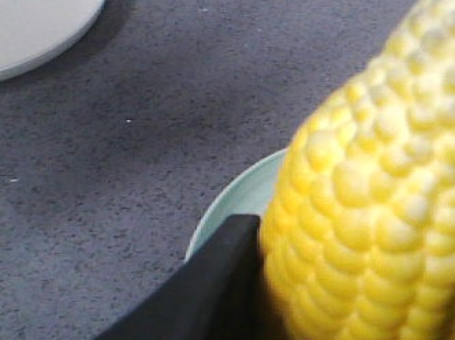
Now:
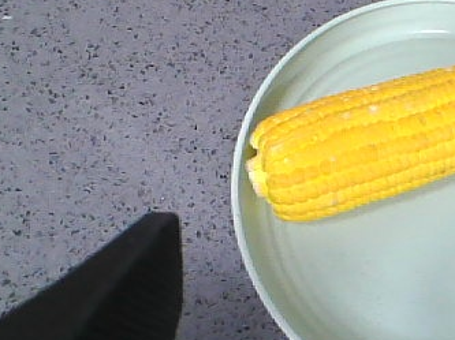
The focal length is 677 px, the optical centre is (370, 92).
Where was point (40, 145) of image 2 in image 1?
[35, 275]
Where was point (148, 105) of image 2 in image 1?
[120, 238]
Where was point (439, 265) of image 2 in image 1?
out of view
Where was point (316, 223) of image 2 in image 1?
hidden
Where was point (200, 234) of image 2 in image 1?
hidden
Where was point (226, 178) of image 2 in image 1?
hidden
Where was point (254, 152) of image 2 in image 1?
hidden
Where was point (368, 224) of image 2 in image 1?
hidden
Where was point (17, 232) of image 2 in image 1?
out of view
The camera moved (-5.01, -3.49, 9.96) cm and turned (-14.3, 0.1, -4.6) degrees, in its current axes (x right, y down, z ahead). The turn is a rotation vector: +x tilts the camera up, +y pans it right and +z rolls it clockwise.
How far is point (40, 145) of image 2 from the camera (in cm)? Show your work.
Match in image 1: (35, 275)
Lens distortion: small
Corrected for the turn = (35, 275) rotated by (14.3, -0.1, 4.6) degrees = (37, 76)
Parallax in y = 76 - 145 = -69 px
Pixels from centre = 76 - 92 = -16 px
Depth = (focal length * move down - pixels from centre * move ahead) / parallax = (677 * (-3.49) - (-16) * 9.96) / (-69) = (-2362.73 - (-159.36)) / (-69) = -2203.37 / (-69) = 31.9 cm
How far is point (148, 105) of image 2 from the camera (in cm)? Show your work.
Match in image 1: (120, 238)
Lens distortion: small
Corrected for the turn = (120, 238) rotated by (14.3, -0.1, 4.6) degrees = (119, 47)
Parallax in y = 47 - 105 = -58 px
Pixels from centre = 47 - 92 = -45 px
Depth = (focal length * move down - pixels from centre * move ahead) / parallax = (677 * (-3.49) - (-45) * 9.96) / (-58) = (-2362.73 - (-448.2)) / (-58) = -1914.53 / (-58) = 33.0 cm
